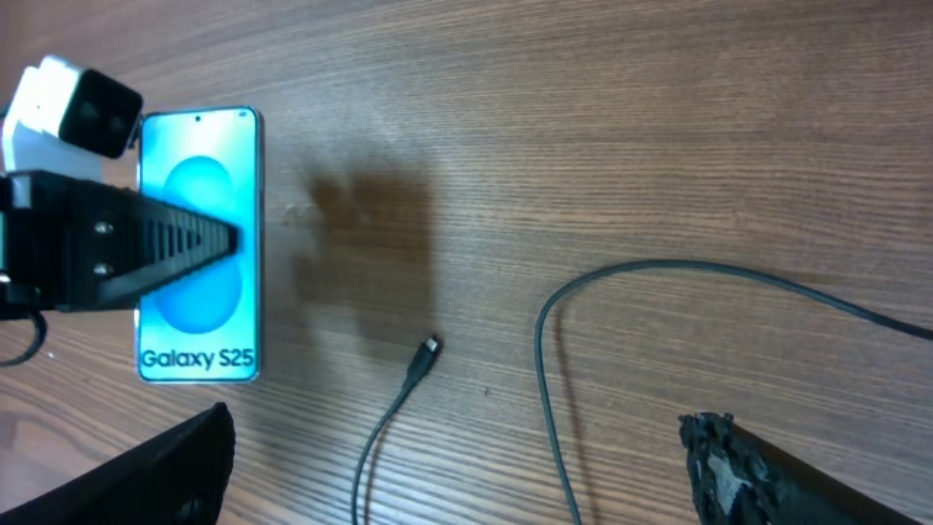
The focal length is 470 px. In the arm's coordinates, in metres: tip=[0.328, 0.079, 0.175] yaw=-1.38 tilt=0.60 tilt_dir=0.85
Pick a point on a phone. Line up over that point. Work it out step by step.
Phone: pixel (198, 315)
Spot straight below the gripper: (590, 333)
Error right in the picture ≈ -0.184 m
Error up in the picture ≈ 0.011 m
Picture right, in the arm's axes = (cos(yaw), sin(yaw)) = (cos(-1.38), sin(-1.38)) = (0.190, -0.982)
Picture up, in the arm's axes = (-sin(yaw), cos(yaw)) = (0.982, 0.190)
Move = error right · picture right + error up · picture up = -0.184 · (0.190, -0.982) + 0.011 · (0.982, 0.190) = (-0.024, 0.183) m
New position = tip + move = (0.328, 0.079) + (-0.024, 0.183) = (0.304, 0.262) m
Length of the move = √((-0.024)² + 0.183²) = 0.185 m
Lined up to begin with (within 0.02 m)? 0.185 ≥ 0.02, so no
